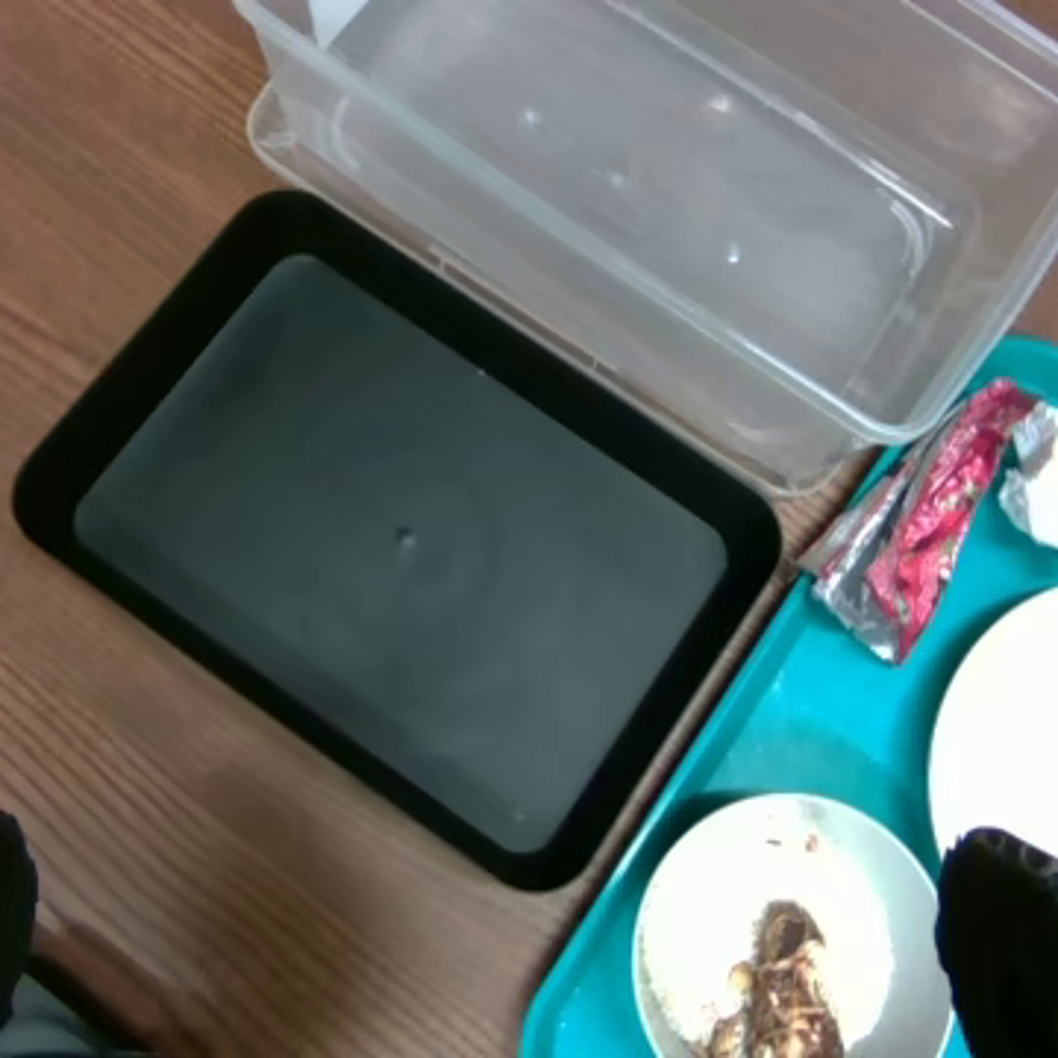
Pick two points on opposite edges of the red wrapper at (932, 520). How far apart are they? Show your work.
Real span ≈ 12.6 cm
Edge pixels: (841, 622), (1034, 408)
Apparent span = sqrt((1034 - 841)^2 + (622 - 408)^2) = 288 px
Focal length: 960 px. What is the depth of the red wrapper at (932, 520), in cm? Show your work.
Depth = focal length * real span / apparent span = 960 * 12.6 / 288 = 42.0 cm
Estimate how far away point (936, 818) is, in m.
0.391
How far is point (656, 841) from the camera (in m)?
0.390
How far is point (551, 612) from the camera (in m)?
0.411
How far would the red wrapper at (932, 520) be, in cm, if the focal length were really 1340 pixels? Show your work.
Depth = focal length * real span / apparent span = 1340 * 12.6 / 288 = 58.6 cm
